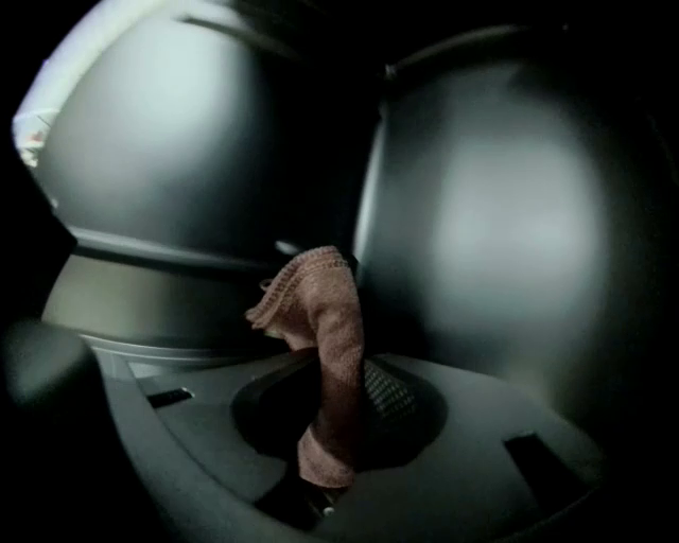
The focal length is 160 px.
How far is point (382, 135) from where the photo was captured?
6.11 inches

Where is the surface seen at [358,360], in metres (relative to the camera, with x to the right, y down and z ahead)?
(0.011, 0.056, 0.090)

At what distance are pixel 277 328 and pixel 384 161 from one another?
18.9 centimetres

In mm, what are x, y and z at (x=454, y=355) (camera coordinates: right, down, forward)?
(81, 62, 91)

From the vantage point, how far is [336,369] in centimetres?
8.8

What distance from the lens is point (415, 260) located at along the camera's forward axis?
12.1 centimetres

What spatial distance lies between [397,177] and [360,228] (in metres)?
0.063

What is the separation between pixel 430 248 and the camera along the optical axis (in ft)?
0.368

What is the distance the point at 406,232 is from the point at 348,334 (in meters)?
0.094

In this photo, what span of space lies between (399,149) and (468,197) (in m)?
0.093

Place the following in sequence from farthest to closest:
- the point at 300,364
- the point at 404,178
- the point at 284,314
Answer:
1. the point at 404,178
2. the point at 284,314
3. the point at 300,364

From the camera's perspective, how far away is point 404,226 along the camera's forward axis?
0.131 m

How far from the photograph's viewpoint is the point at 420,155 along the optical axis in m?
0.121

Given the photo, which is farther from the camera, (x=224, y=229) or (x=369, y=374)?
(x=224, y=229)

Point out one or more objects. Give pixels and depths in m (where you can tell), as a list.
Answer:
- cloth (321, 319): 0.096 m
- smooth grey fridge wall (509, 234)

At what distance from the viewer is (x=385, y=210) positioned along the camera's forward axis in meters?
0.147

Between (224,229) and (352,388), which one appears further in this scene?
(224,229)

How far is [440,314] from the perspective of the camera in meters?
0.100
